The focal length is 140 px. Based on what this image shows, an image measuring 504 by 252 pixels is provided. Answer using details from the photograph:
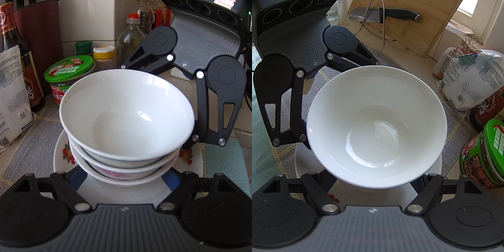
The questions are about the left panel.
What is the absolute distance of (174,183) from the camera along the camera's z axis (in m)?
0.10

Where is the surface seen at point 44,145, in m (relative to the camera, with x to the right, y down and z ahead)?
(-0.135, 0.031, 0.210)

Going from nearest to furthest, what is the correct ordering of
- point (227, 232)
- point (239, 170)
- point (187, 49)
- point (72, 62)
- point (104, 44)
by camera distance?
point (227, 232) → point (187, 49) → point (239, 170) → point (72, 62) → point (104, 44)

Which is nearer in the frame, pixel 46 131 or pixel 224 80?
pixel 224 80

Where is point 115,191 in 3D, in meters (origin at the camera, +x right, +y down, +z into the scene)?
(-0.012, 0.077, 0.157)

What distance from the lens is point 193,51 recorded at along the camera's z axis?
12.2cm

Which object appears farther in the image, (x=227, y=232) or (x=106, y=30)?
(x=106, y=30)

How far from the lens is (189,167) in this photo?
16.0 cm

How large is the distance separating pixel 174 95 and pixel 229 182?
0.296 feet

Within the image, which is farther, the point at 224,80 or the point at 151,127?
the point at 151,127

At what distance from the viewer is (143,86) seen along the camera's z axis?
14.7cm

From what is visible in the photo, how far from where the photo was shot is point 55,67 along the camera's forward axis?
0.25m

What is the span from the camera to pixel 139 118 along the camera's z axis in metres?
0.15

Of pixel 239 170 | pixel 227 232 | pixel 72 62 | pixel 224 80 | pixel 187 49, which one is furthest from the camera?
pixel 72 62

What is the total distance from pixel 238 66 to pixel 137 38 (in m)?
0.24

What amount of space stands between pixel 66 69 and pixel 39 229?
0.847 feet

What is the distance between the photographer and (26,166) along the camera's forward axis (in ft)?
0.59

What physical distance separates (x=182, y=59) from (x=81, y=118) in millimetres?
117

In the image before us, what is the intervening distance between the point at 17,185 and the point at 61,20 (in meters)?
0.38

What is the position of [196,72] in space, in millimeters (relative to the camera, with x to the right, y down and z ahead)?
(71, -54, 125)

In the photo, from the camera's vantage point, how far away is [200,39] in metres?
0.11

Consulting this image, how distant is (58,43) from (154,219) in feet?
1.24
